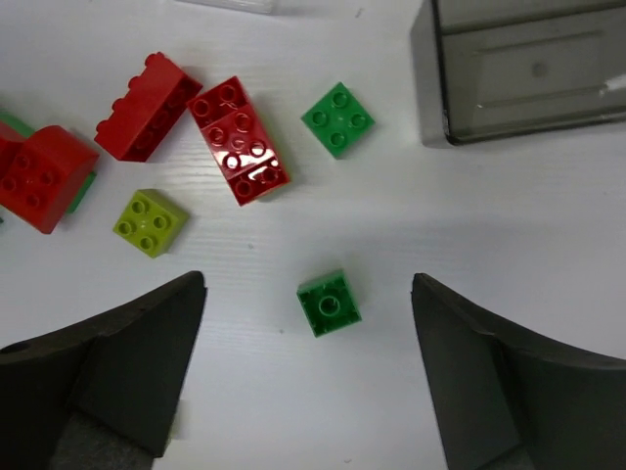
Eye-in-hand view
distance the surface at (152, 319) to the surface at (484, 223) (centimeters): 21.2
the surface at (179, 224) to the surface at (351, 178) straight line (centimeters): 11.4
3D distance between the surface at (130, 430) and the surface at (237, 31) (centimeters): 22.4
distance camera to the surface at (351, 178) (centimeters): 24.7
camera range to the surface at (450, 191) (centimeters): 24.7
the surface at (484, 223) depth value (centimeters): 24.9
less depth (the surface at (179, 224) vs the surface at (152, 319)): surface at (152, 319)
